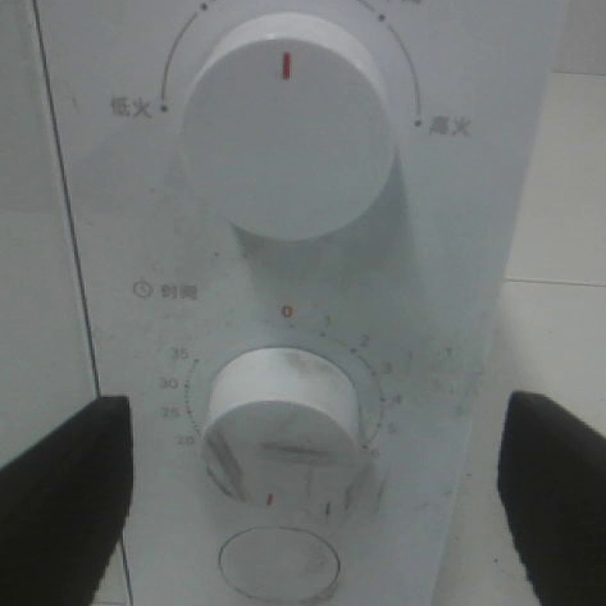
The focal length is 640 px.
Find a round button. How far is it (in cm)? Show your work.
Position in the image: (287, 139)
Opposite edges: (182, 126), (390, 126)
Apparent size = 390 - 182 = 208 px
Real size ≈ 3.5 cm
Distance = focal length · real size / apparent size = 640 · 3.5 / 208 = 10.8 cm
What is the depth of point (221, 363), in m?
0.15
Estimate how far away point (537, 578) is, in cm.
10.7
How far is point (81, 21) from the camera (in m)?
0.12
